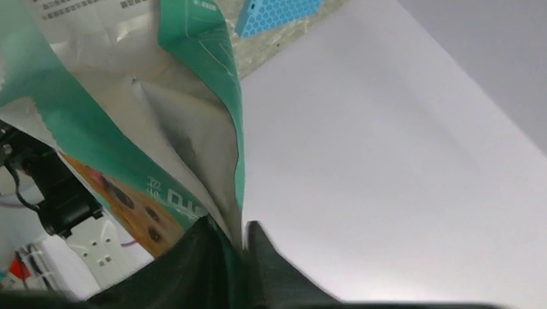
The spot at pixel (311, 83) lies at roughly 90 cm from the camera.
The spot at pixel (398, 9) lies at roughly 93 cm from the camera.
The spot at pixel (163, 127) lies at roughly 16 cm from the camera.
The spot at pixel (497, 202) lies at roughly 84 cm from the camera.
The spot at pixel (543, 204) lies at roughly 83 cm from the camera.
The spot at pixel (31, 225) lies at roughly 75 cm from the camera.
